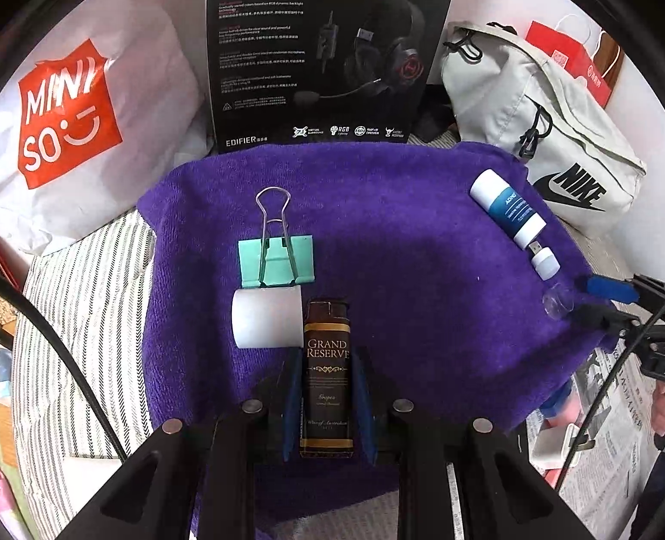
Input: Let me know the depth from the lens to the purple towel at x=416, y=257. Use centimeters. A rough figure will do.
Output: ~17 centimeters
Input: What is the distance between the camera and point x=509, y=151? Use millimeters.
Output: ~223 millimeters
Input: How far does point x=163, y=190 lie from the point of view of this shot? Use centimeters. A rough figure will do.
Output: ~14 centimeters
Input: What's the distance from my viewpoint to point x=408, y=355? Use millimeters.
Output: ~133 millimeters
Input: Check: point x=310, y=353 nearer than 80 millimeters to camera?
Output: No
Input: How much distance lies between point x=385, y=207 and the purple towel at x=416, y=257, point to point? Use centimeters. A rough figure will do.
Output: ~5 centimeters
